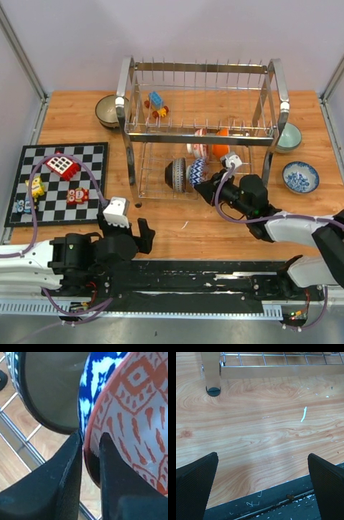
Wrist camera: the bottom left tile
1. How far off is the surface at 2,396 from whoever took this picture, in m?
0.324 metres
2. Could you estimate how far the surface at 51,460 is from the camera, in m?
0.109 metres
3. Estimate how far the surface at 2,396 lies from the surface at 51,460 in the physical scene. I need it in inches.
9.0 inches
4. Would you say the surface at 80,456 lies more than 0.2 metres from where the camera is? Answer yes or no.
no
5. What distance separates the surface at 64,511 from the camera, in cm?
8.4 centimetres
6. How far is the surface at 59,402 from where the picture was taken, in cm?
18.9 centimetres
